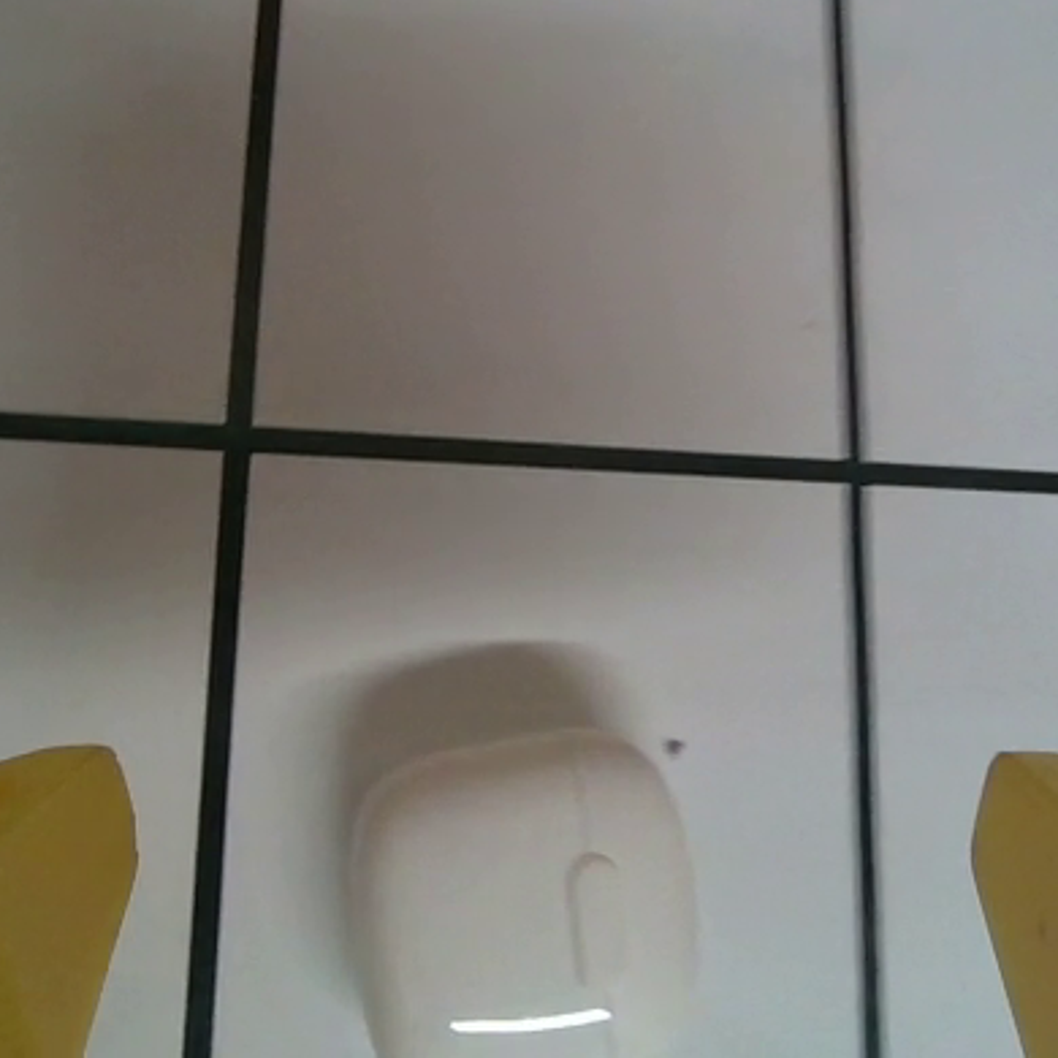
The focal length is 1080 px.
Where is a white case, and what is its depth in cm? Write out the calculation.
Pixel: (524, 883)
Edge pixels: (351, 892), (693, 892)
Apparent span = 693 - 351 = 342 px
True span ≈ 4.6 cm
Depth = focal length × true span / apparent span = 1080 × 4.6 / 342 = 14.5 cm
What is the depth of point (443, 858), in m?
0.138
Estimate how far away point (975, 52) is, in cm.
20.1
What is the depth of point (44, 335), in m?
0.152
